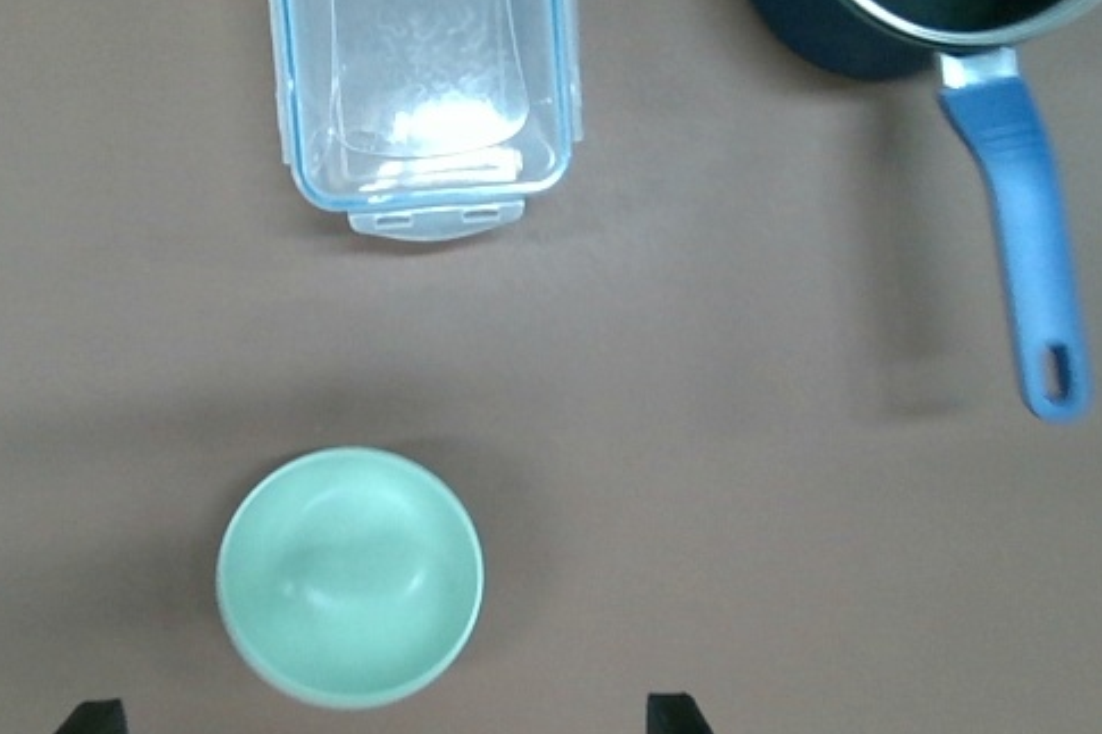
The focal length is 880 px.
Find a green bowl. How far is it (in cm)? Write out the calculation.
Position in the image: (353, 576)
Edges: (219, 578), (482, 578)
Size in the image = 482 − 219 = 263 px
Actual size ≈ 13.5 cm
Depth = focal length × actual size ÷ size in the image = 880 × 13.5 ÷ 263 = 45.2 cm
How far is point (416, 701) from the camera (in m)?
0.499
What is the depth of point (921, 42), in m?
0.389
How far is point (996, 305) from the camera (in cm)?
48.3
